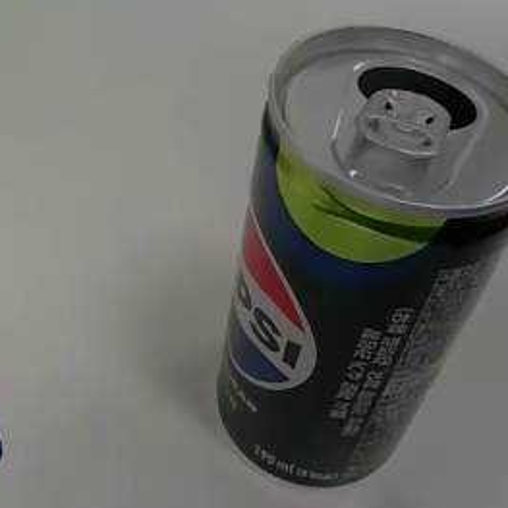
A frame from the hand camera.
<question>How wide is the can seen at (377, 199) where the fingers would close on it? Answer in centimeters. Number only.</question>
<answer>4.7</answer>
